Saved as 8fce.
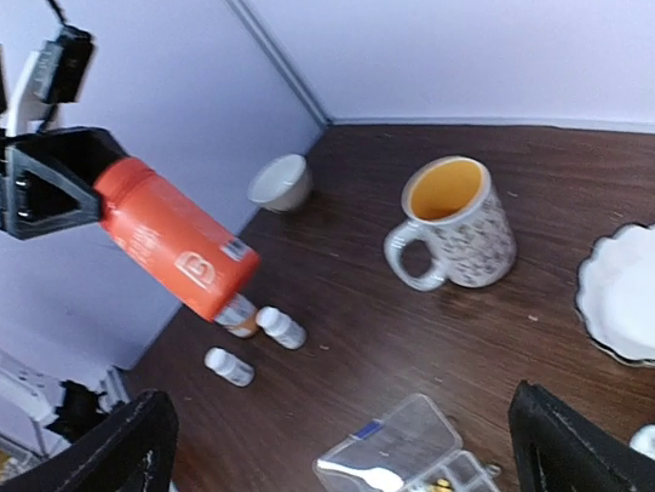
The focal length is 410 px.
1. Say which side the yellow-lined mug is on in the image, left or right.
right
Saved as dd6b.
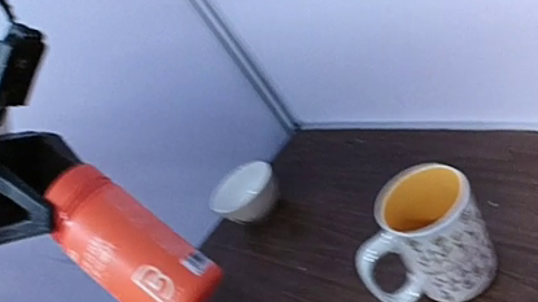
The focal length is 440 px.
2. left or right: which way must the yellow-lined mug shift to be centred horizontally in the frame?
left
